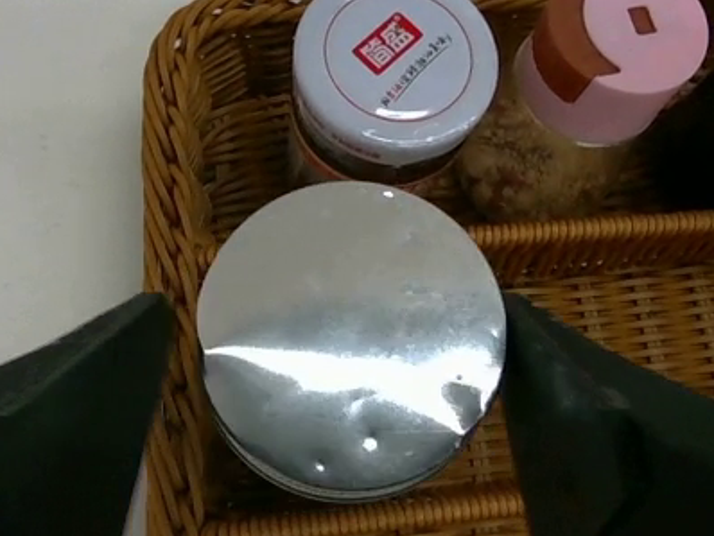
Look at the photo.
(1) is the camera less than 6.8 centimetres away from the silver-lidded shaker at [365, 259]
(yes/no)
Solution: No
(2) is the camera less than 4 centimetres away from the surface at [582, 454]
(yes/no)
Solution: No
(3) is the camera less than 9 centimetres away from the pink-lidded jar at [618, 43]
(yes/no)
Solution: No
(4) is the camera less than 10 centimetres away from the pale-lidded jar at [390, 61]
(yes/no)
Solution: No
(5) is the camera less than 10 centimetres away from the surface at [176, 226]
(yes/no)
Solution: No
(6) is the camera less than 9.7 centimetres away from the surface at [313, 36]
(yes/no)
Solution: No
